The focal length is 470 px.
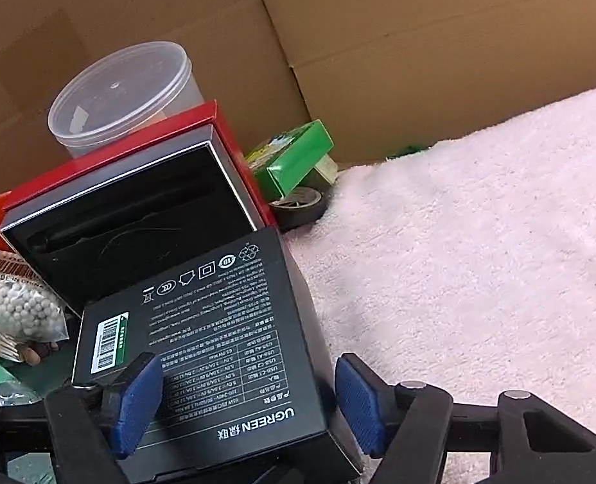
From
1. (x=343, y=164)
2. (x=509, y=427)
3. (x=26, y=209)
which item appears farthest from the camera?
(x=343, y=164)

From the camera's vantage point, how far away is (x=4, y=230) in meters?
0.225

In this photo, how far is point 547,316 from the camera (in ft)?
0.592

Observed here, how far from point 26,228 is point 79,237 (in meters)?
0.031

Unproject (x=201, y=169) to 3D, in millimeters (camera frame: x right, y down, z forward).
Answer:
(-44, -34, 218)

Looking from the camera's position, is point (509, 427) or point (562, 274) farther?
point (562, 274)

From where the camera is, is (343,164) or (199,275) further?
(343,164)

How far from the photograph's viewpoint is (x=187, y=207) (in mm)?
232

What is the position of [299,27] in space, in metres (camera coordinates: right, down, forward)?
(0.004, -0.152, 0.320)

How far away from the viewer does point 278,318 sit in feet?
0.472

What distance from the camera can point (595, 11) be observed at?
0.336 meters

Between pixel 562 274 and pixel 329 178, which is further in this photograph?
pixel 329 178

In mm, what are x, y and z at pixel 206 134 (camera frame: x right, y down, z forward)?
(-41, -49, 211)

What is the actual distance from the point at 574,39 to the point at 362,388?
0.392 metres

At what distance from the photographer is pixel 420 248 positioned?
247 millimetres

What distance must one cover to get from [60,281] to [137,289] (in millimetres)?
104

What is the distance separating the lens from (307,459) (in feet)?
0.386

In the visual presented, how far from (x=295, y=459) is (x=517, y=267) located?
0.146 meters

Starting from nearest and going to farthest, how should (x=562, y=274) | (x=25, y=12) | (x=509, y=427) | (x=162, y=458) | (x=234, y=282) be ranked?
(x=509, y=427) → (x=162, y=458) → (x=234, y=282) → (x=562, y=274) → (x=25, y=12)

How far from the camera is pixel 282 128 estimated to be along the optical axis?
36.1 cm

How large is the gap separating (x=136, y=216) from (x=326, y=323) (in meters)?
0.108

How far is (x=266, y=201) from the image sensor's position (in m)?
0.277

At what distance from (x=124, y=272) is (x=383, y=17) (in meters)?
0.252
